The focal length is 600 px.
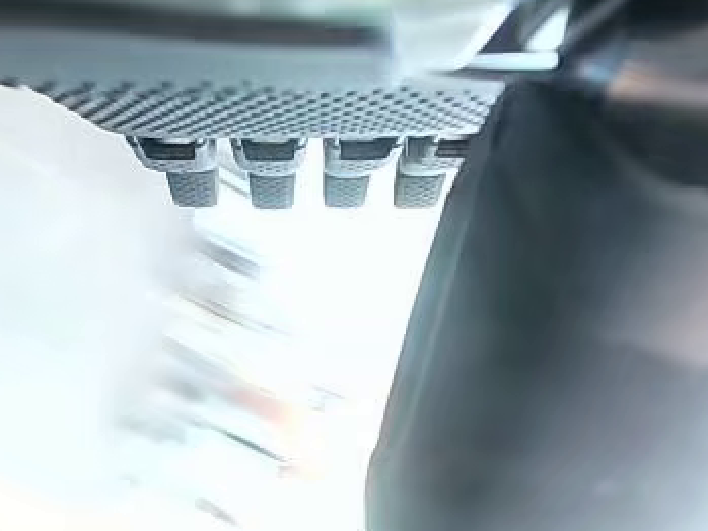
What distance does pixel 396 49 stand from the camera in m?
0.055

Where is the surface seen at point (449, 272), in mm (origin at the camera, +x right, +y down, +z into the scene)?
(9, 1, 61)

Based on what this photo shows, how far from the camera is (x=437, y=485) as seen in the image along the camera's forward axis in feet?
0.208

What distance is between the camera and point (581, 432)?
0.183 feet

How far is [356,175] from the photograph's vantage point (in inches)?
5.67

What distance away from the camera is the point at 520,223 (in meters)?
0.056

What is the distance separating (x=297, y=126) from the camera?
0.083 m

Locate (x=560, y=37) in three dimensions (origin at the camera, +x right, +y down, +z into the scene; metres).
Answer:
(0.017, -0.018, 0.054)

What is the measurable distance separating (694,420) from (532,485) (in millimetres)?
15

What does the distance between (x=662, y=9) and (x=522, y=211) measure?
0.70 inches

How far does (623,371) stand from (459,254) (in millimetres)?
17

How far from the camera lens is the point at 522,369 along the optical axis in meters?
0.057

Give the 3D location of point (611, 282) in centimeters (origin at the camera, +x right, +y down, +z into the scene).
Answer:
(2.1, 0.2, 5.2)

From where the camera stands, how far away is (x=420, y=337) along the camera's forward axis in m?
0.065

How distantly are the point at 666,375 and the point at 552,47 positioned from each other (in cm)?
2.9

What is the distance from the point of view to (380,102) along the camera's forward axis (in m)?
0.069
